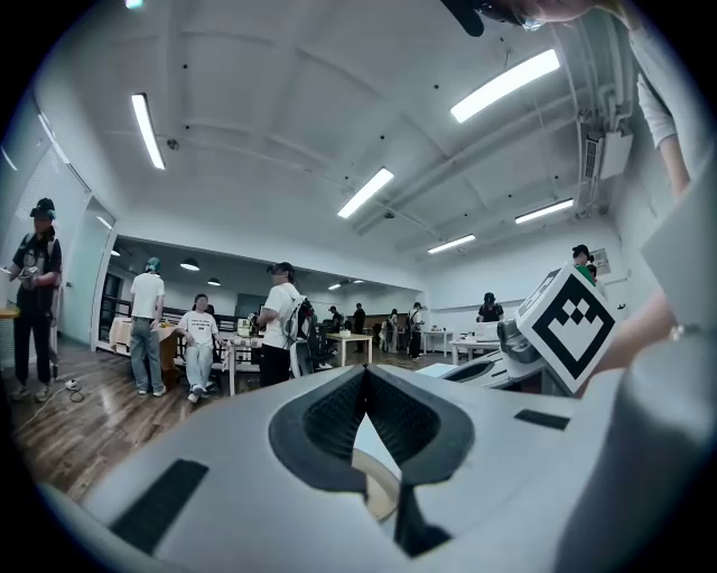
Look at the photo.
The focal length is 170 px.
<question>Compute the depth of the spot at (x=465, y=194) in camera coordinates.
A. 2.80 m B. 1.67 m C. 4.67 m D. 7.81 m</question>
<answer>A</answer>
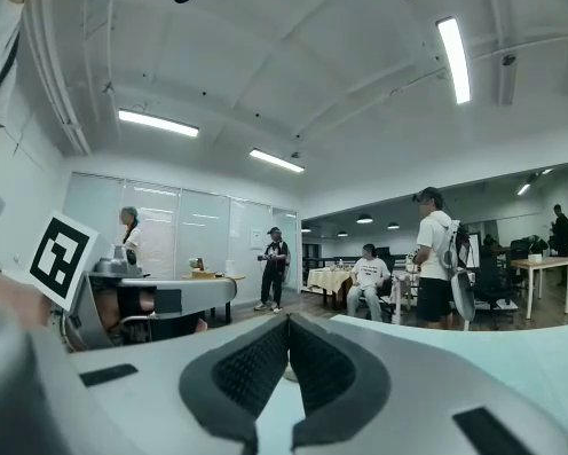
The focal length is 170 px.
<question>Compute the depth of the spot at (x=324, y=255) in camera coordinates.
A. 5.95 m B. 3.42 m</question>
<answer>A</answer>
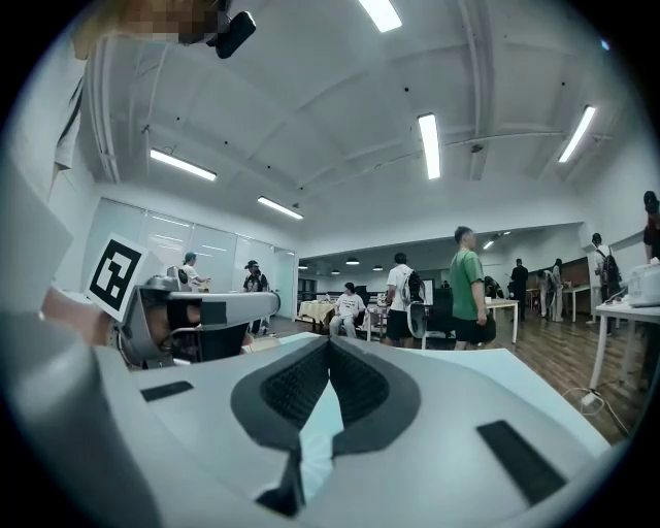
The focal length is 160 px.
<question>Compute the depth of the spot at (x=339, y=146) in camera coordinates.
A. 2.58 m B. 1.30 m</question>
<answer>A</answer>
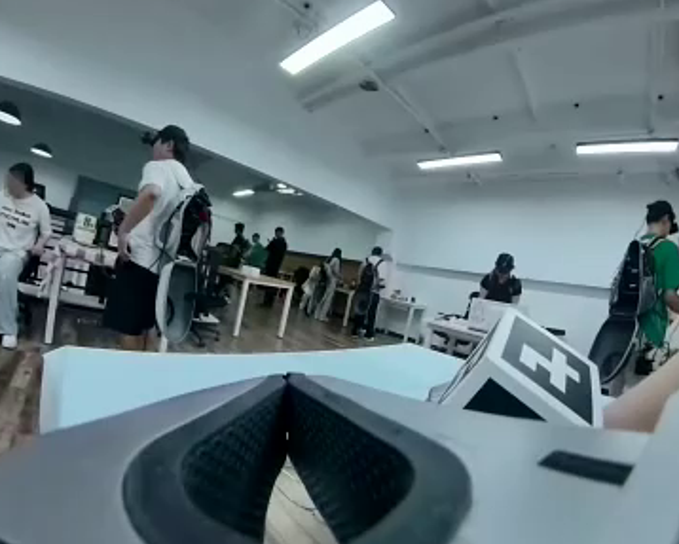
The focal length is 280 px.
<question>Compute the depth of the spot at (x=298, y=188) in camera coordinates.
A. 2.74 m B. 5.72 m C. 3.96 m</question>
<answer>C</answer>
